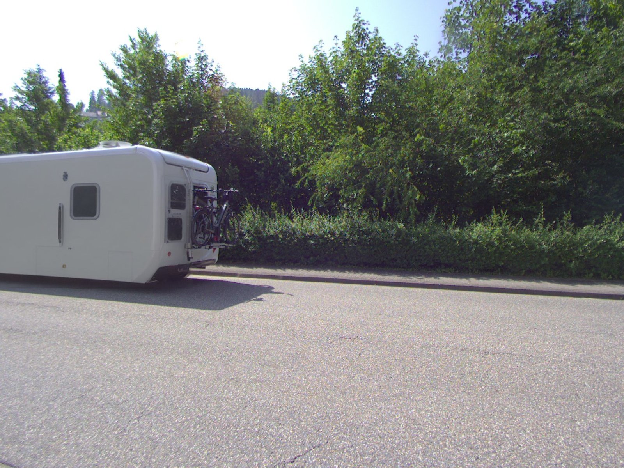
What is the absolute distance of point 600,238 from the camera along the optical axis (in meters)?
8.73

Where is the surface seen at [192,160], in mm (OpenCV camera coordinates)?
(-2265, -1346, 7236)

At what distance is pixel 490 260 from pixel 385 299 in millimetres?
3938

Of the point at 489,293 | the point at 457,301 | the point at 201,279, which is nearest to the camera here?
the point at 457,301

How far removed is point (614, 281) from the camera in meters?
8.21

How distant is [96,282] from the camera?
7531 mm

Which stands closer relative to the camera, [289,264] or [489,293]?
[489,293]

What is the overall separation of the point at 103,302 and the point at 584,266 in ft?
33.1

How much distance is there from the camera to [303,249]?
10.8 meters

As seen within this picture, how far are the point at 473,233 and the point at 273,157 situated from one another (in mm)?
6963

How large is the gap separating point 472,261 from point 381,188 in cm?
312

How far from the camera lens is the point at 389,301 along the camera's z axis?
657 centimetres

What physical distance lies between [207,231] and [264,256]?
3.70 meters

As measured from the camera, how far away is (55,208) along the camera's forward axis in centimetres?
785

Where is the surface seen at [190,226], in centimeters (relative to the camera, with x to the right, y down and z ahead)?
(-229, -13, 718)

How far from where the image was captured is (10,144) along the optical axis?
1616 cm

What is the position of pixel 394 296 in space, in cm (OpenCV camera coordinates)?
(151, 109, 704)

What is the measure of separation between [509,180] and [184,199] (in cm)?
985

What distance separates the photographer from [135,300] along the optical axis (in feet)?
21.3

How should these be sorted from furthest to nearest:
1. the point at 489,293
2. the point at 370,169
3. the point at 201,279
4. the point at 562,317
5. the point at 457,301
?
the point at 370,169
the point at 201,279
the point at 489,293
the point at 457,301
the point at 562,317

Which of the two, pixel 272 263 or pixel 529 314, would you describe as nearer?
pixel 529 314

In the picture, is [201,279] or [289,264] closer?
[201,279]

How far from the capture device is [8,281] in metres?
8.08
